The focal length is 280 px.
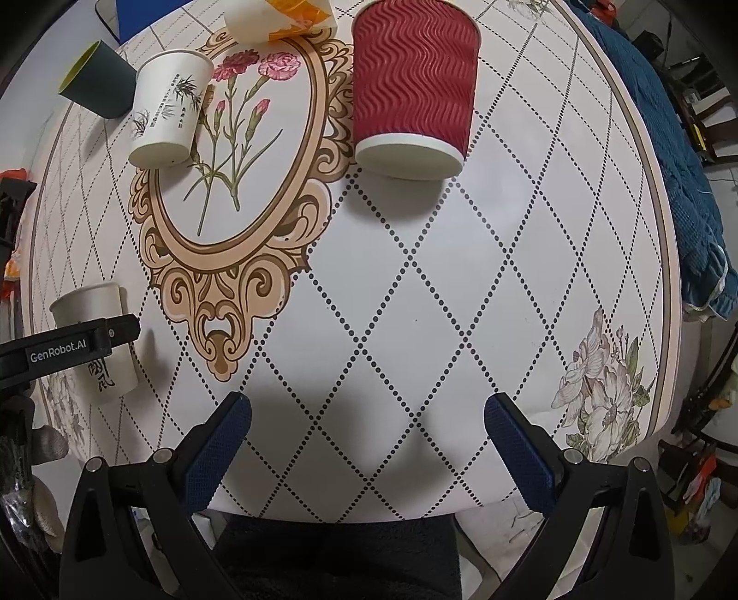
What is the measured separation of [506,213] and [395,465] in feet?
0.638

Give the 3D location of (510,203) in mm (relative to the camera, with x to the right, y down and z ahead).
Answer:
(101, -77, 171)

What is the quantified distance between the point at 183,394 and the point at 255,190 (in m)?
0.167

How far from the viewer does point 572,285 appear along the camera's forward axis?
0.569ft

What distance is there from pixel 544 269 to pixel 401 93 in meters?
0.149

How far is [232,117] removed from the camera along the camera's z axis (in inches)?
6.78

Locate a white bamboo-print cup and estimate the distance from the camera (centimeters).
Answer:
(169, 108), 12.5 centimeters

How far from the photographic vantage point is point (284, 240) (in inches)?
7.01

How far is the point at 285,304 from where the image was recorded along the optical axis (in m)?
0.181

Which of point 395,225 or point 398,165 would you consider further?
point 395,225

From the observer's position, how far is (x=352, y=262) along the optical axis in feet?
0.583

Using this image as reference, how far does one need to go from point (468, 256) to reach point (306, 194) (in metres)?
0.115

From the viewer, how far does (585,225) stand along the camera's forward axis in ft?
0.557

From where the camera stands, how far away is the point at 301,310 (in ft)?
0.593

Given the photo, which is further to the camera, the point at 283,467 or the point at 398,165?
the point at 283,467

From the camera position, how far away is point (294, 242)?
17.8 cm

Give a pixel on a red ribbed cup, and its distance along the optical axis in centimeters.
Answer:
[415,87], 10.8 centimeters

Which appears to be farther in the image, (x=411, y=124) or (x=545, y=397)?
(x=545, y=397)

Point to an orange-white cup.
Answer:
(283,18)

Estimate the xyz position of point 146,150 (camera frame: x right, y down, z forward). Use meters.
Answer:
(-0.159, -0.118, 0.133)

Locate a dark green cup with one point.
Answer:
[99,78]
